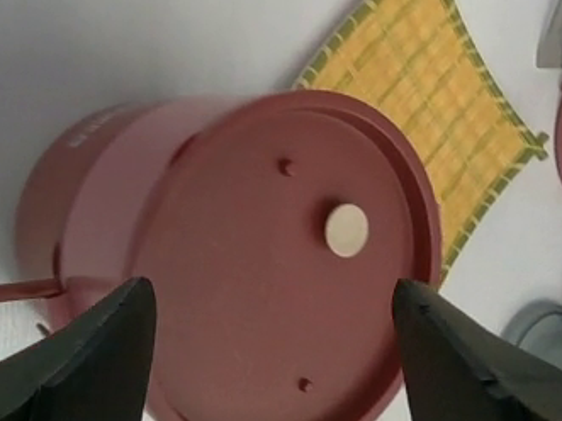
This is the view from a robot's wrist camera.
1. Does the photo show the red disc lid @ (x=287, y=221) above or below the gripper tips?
In the photo, the red disc lid @ (x=287, y=221) is above the gripper tips.
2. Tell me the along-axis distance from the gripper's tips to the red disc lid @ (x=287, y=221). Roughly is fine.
7 cm from the fingertips.
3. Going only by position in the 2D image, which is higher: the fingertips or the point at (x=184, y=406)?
In the 2D image, the fingertips appear higher than the point at (x=184, y=406).
